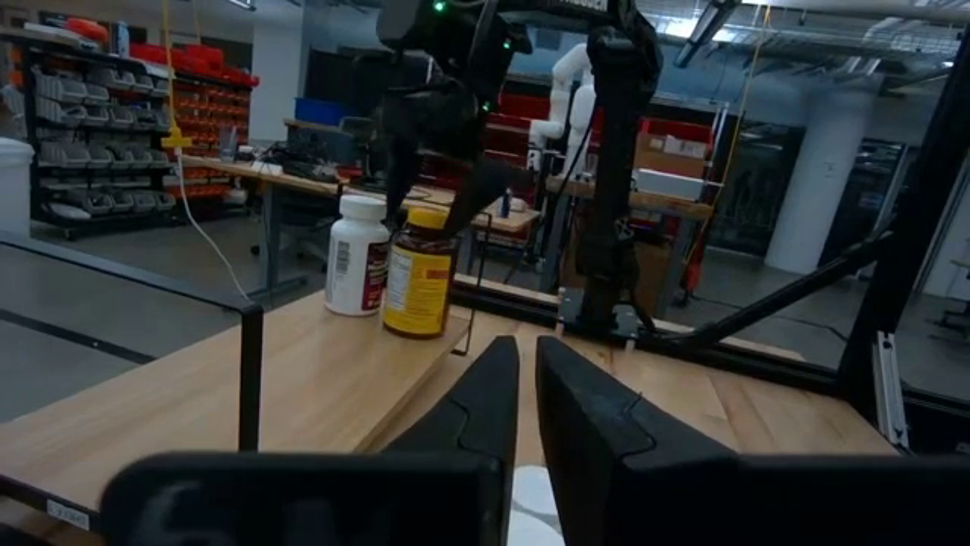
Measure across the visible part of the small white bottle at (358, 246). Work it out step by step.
True size: about 13.3 cm
Edge pixels: (354, 315), (362, 195)
Apparent size = sqrt((362 - 354)^2 + (315 - 195)^2) = 120 px
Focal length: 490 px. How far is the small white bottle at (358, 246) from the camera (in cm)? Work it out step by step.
Depth = focal length * true size / apparent size = 490 * 13.3 / 120 = 54.3 cm
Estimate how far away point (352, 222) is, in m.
0.533
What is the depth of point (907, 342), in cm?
359.3
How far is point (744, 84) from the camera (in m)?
4.380
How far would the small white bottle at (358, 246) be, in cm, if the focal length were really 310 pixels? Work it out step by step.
Depth = focal length * true size / apparent size = 310 * 13.3 / 120 = 34.4 cm
